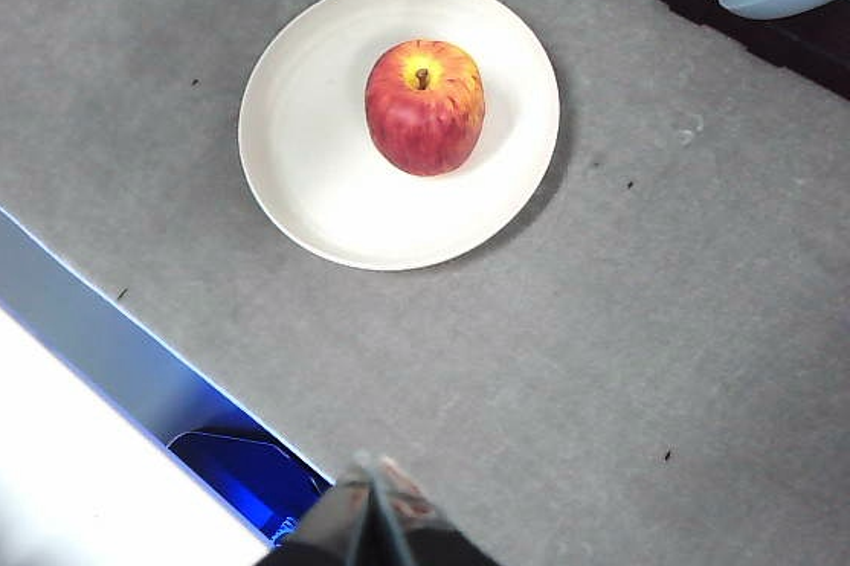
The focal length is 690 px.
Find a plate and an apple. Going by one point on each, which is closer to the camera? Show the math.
Plate: at (319, 177), depth ≈ 45.2 cm
Apple: at (425, 90), depth ≈ 38.3 cm
Compare the depths: 38.3 < 45.2
Answer: apple
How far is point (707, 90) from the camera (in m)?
0.43
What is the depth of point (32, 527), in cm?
41.5
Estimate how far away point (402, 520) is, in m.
0.10
